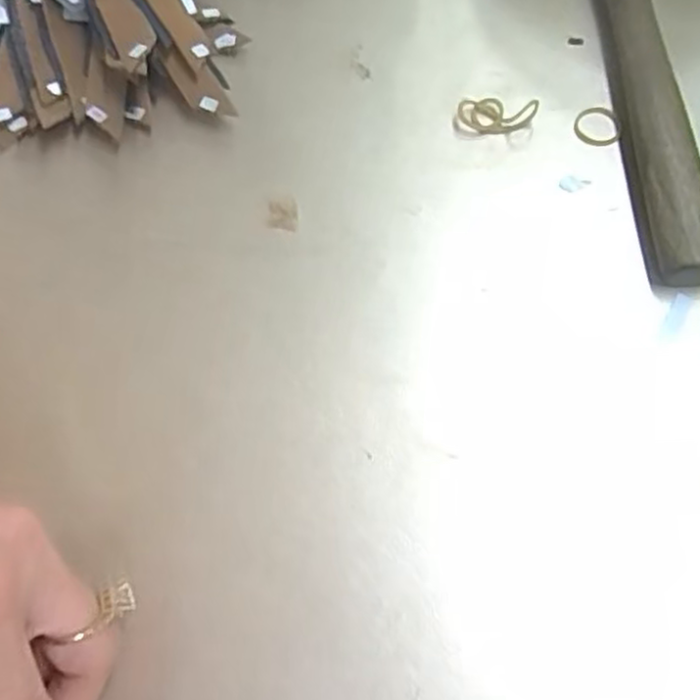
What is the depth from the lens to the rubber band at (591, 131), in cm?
30.3
